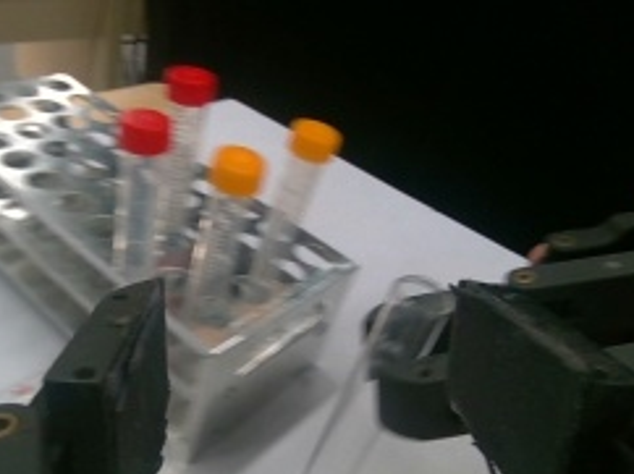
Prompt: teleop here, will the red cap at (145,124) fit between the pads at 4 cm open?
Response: Yes

